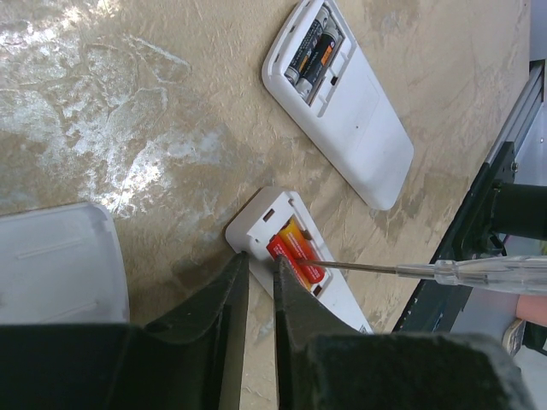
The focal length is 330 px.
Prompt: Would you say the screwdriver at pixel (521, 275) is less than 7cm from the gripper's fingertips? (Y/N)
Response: N.

